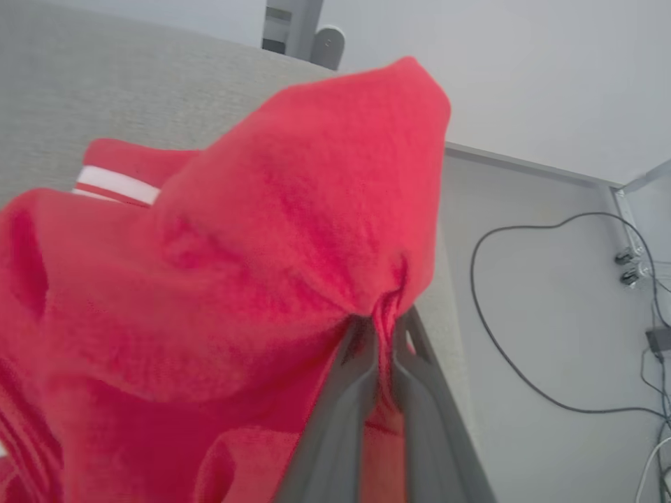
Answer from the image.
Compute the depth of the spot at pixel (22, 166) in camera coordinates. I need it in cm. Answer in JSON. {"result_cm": 22.3}
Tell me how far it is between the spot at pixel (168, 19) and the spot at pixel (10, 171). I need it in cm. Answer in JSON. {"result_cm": 33.0}
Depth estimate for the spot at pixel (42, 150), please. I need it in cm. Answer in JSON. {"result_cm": 23.1}
